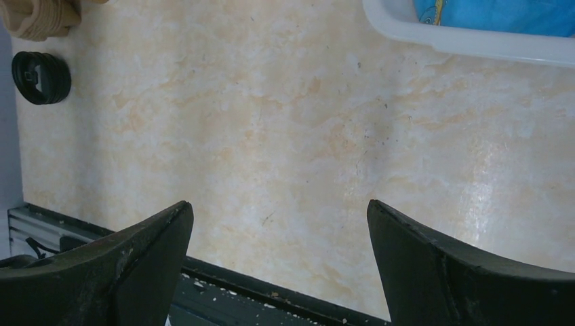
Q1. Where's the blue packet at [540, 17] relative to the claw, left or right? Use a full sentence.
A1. To grasp the blue packet at [540, 17], the jaws have to slide right.

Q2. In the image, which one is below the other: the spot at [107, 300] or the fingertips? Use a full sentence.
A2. The spot at [107, 300] appears below the fingertips in the image.

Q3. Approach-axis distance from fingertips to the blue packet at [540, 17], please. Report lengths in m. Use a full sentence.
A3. Looking down the gripper's axis, the fingertips are behind the blue packet at [540, 17] by 0.164 metres.

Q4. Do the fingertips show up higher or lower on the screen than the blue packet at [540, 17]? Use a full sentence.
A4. In the 2D image, the fingertips appear lower than the blue packet at [540, 17].

